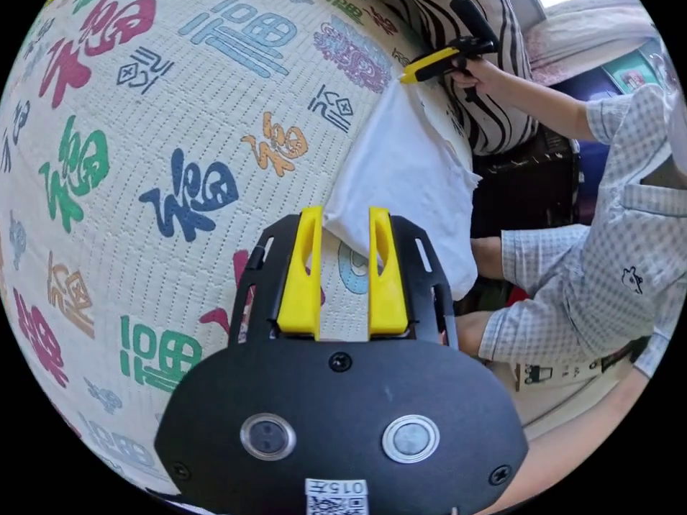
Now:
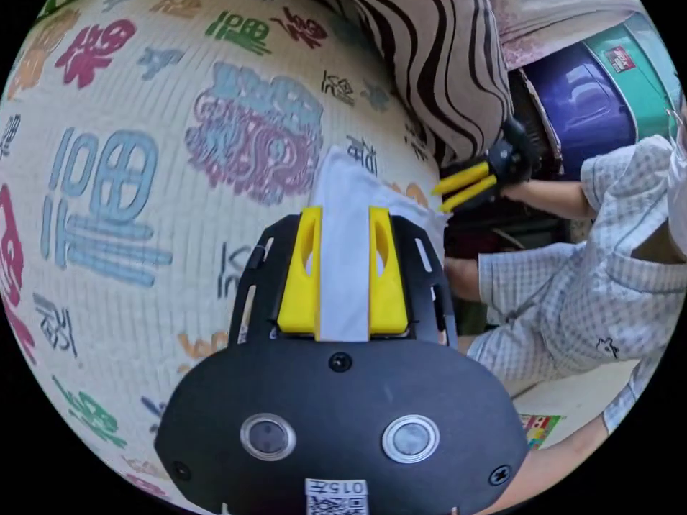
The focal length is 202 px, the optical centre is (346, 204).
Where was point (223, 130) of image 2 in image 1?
[335, 41]
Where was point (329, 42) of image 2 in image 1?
[399, 35]
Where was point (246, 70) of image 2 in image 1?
[349, 25]
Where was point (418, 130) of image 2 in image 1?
[457, 113]
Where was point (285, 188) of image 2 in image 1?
[366, 83]
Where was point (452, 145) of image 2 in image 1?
[484, 129]
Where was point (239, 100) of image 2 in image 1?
[345, 35]
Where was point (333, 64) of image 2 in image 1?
[400, 47]
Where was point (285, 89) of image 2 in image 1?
[370, 43]
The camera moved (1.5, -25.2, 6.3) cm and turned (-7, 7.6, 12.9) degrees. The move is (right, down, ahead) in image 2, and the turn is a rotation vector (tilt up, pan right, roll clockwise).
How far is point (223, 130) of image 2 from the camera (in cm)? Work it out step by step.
Same point in image 1: (335, 41)
Lens distortion: too large to triangulate
Estimated depth ≈ 21.4 cm
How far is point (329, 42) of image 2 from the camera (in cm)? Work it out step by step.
Same point in image 1: (399, 35)
Lens distortion: too large to triangulate
Estimated depth ≈ 39.5 cm
